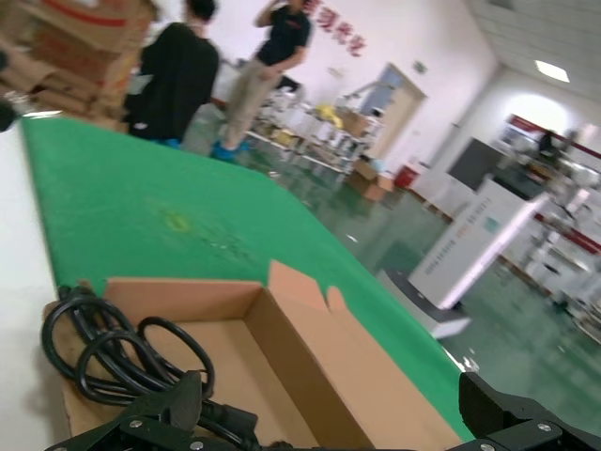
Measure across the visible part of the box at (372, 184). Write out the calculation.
Actual span ≈ 59.6 cm
Opposite edges: (353, 171), (385, 193)
Apparent span = sqrt((385 - 353)^2 + (193 - 171)^2) = 39 px
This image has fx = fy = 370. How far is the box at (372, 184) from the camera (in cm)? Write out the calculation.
Distance from the camera = focal length * actual span / apparent span = 370 * 59.6 / 39 = 565.4 cm
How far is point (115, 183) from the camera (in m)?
0.547
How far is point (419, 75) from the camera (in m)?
6.144
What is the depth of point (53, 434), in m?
0.245
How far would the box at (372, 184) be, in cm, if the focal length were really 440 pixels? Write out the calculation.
Distance from the camera = focal length * actual span / apparent span = 440 * 59.6 / 39 = 672.4 cm
